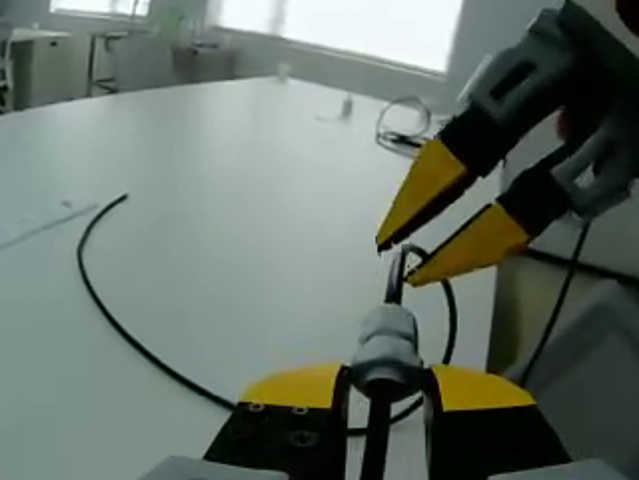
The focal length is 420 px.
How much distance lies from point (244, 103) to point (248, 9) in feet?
5.608

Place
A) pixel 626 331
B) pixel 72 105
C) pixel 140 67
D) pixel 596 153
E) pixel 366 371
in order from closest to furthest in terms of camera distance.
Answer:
1. pixel 366 371
2. pixel 596 153
3. pixel 626 331
4. pixel 72 105
5. pixel 140 67

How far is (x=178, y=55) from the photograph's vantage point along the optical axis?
2607mm

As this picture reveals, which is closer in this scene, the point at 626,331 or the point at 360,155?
the point at 626,331

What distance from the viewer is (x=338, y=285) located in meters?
0.545

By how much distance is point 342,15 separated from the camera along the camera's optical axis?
2.418 metres

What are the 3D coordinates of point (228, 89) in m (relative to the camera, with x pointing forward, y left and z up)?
(1.624, 0.385, 0.599)

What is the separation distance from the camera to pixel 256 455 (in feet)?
0.246

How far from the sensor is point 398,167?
3.450ft

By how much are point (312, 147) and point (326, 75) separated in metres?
1.701

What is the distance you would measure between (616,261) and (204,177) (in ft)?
8.505

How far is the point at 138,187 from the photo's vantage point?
0.688 m

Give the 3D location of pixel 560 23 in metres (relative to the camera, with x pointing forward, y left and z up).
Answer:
(0.151, -0.108, 0.097)

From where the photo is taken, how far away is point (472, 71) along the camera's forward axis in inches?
85.77

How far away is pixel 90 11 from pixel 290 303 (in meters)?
4.263

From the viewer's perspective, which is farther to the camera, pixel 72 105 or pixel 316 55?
pixel 316 55

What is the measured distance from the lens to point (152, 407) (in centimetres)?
32.5

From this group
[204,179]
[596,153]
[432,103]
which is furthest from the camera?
[432,103]

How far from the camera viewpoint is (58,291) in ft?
1.367

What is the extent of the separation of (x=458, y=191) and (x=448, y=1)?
2.478m

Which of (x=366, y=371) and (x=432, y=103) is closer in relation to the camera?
(x=366, y=371)

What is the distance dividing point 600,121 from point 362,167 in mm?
858

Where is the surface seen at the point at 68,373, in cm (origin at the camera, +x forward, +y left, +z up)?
(32.8, 23.3, -12.9)
